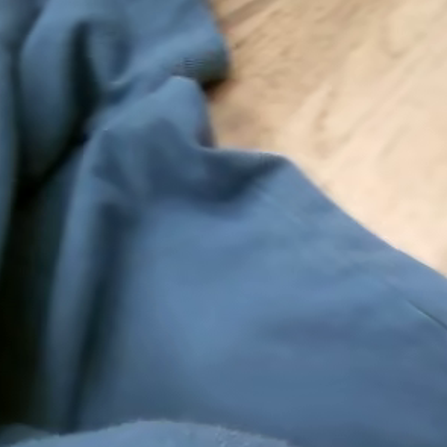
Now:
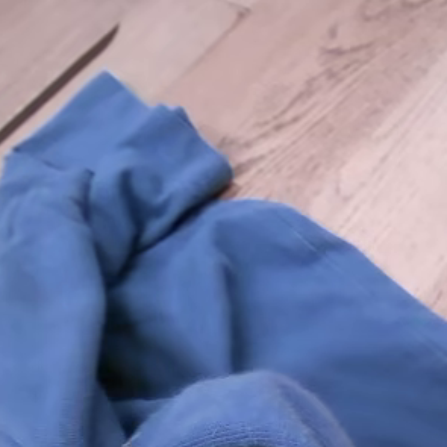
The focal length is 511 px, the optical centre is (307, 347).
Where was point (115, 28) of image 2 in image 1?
out of view
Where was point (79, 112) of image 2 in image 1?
out of view
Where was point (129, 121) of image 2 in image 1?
out of view
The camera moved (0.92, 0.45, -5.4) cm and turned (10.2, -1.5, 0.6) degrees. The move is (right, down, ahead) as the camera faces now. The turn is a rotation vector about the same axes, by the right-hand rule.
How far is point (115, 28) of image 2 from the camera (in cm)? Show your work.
Match in image 1: out of view, so can't triangulate
Depth by eye: about 35.3 cm
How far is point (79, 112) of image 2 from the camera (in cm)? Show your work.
Match in image 1: out of view, so can't triangulate
Depth by eye: about 29.2 cm
